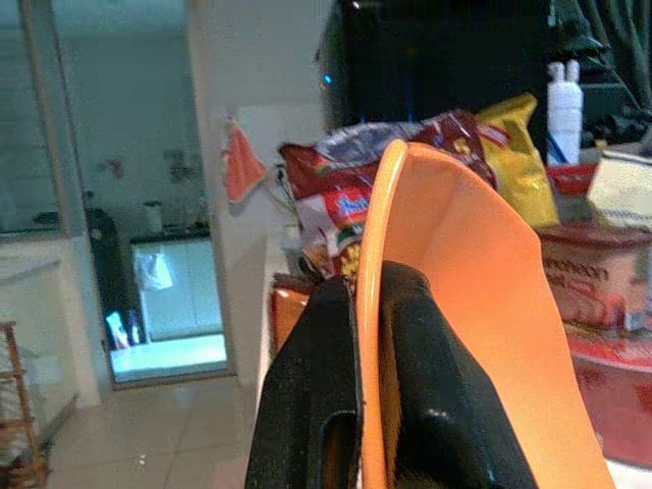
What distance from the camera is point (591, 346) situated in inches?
12.02

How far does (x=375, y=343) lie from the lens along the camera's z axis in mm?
70

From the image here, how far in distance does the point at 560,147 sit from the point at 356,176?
1.248ft

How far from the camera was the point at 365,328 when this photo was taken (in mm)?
70

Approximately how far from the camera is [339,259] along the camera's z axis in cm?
38.8

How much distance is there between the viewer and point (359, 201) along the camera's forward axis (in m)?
0.38

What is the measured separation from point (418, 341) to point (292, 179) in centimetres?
34.0

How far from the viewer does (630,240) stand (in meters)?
0.31

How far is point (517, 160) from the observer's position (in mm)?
403

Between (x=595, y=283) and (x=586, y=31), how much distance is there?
82.0 centimetres

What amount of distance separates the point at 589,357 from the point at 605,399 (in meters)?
0.03

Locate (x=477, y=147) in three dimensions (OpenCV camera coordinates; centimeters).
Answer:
(14.2, -9.1, 39.4)

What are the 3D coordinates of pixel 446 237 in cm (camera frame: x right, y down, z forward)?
(4.2, -0.2, 14.8)

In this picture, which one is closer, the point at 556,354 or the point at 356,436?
the point at 356,436

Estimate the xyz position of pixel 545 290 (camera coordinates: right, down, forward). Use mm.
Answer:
(100, 23, 190)

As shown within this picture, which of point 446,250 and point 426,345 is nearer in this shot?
point 426,345

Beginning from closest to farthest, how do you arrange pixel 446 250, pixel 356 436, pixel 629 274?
pixel 356 436
pixel 446 250
pixel 629 274

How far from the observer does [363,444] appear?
63 millimetres

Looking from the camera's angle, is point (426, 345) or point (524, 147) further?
point (524, 147)

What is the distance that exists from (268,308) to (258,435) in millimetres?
345

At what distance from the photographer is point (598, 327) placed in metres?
0.33

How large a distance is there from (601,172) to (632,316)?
0.562 feet

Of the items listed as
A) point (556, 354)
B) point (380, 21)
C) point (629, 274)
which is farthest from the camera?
point (380, 21)
